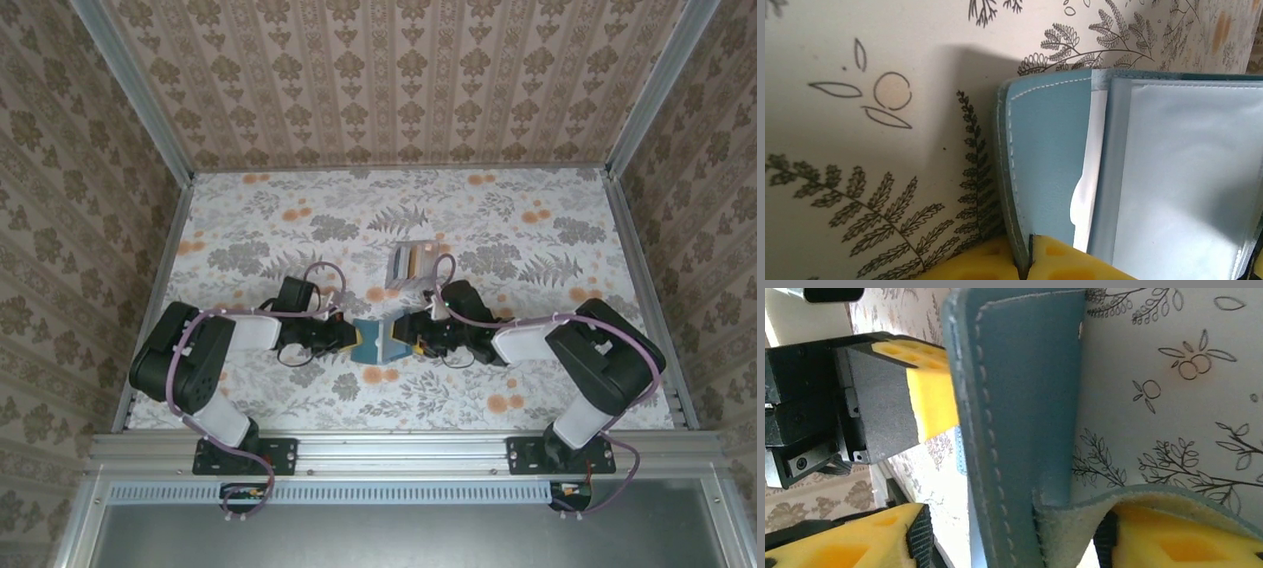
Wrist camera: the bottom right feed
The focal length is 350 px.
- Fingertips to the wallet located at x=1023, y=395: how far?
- I'd put it at 0.036 m.
